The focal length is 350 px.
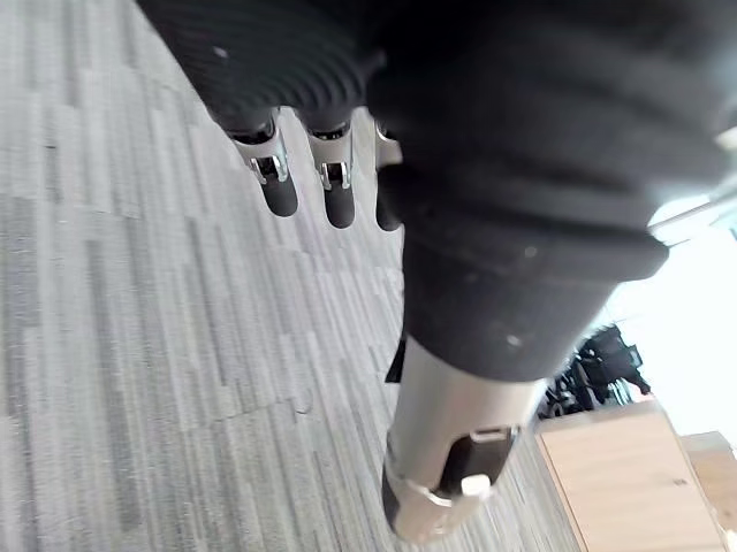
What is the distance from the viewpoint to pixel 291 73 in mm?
65

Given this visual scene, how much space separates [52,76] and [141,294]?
487mm

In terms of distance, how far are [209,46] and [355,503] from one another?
1075 millimetres

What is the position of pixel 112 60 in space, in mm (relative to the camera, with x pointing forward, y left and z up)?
(829, 638, 549)

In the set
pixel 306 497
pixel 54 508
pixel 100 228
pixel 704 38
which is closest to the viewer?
pixel 704 38

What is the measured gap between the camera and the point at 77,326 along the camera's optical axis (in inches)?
23.02

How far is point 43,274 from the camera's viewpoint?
571mm

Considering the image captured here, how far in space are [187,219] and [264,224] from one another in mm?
246

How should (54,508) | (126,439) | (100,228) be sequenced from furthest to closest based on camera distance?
(100,228) > (126,439) > (54,508)

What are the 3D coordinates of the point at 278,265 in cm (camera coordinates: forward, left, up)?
(103.5, 29.7, 6.8)

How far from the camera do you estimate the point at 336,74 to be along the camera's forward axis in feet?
0.204

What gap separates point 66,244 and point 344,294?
2.581ft

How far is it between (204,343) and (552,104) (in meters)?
0.830

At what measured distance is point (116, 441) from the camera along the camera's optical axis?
57.0cm

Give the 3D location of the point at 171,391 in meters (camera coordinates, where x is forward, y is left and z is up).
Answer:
(0.666, 0.395, -0.198)

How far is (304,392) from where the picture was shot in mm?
937

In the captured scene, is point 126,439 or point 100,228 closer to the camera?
point 126,439

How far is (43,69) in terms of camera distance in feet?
2.244

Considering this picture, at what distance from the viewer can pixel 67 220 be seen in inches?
24.79

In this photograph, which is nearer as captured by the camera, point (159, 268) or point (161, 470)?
point (161, 470)

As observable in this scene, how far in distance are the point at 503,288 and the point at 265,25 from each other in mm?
55

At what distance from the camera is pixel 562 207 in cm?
4.6

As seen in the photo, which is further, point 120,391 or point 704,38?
point 120,391
